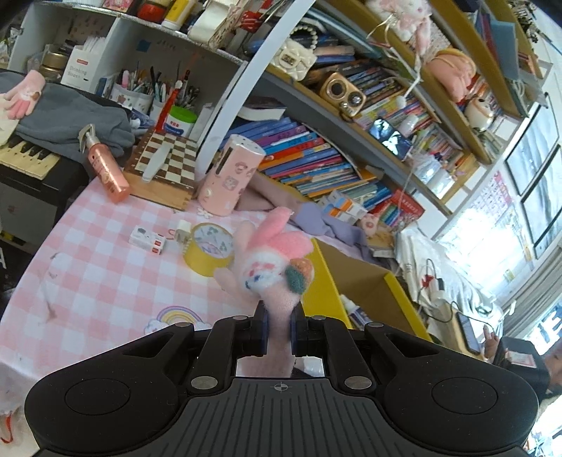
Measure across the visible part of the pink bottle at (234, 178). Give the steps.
Real size ~ 7.6 cm
Edges: (213, 166), (246, 185)
Apparent size = sqrt((246 - 213)**2 + (185 - 166)**2) = 38 px
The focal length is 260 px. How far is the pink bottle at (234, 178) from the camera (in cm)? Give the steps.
Distance from the camera = focal length * real size / apparent size = 260 * 7.6 / 38 = 52.0 cm
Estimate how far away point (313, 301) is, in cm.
37.8
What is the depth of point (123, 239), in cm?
34.0
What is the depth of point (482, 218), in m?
1.370
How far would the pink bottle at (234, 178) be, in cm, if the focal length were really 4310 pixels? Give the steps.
Distance from the camera = focal length * real size / apparent size = 4310 * 7.6 / 38 = 862.0 cm
